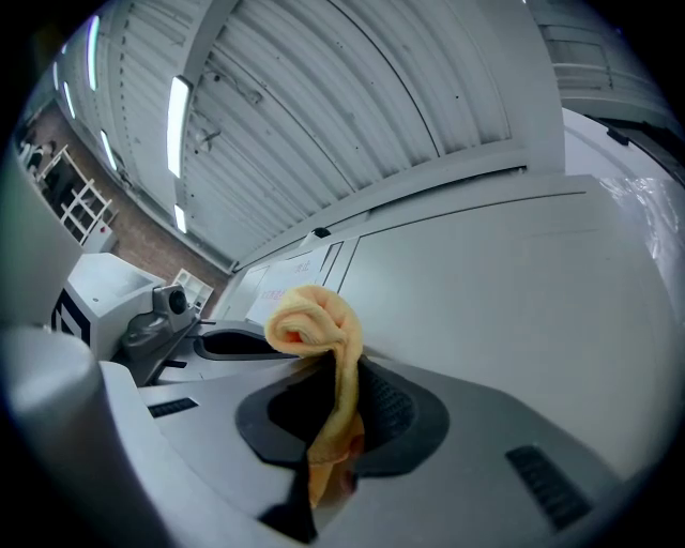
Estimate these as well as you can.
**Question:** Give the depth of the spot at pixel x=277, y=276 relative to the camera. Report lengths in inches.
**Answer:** around 13.4 inches

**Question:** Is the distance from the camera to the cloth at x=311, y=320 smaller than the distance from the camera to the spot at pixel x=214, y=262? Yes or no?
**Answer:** yes

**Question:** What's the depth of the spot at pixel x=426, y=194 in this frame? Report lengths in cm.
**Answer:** around 93.9 centimeters

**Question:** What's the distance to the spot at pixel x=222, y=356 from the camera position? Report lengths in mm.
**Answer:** around 85 millimeters

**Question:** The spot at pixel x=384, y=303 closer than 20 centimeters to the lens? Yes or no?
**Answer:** yes

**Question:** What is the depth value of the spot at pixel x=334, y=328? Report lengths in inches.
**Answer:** around 3.9 inches

